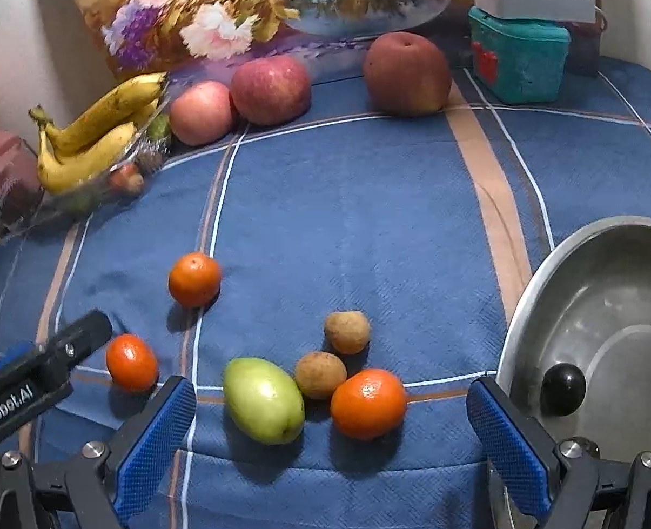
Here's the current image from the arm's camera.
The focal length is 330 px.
Query: I'd like the distance from the camera to the point at x=102, y=233. In mm, please. Roughly is fine. Leave out the unit.
Result: 303
Query: The point at x=400, y=444 or the point at x=175, y=116, farther from camera?
Result: point at x=175, y=116
Query: At what distance from the camera does the point at x=228, y=435 appear, in mm? Roughly is fine. Leave out the unit.
Result: 171
Query: Estimate the camera's range to the point at x=556, y=272. In mm, please. Roughly is fine. Leave out the unit.
Result: 141
Query: how far away is the point at x=167, y=43 from the camera in this shot
In mm, please. Roughly is fine. Leave out the unit.
Result: 287
Query: Give the depth of the point at x=243, y=383 relative to the camera. In mm, please. Roughly is fine. Leave out the unit.
Result: 150
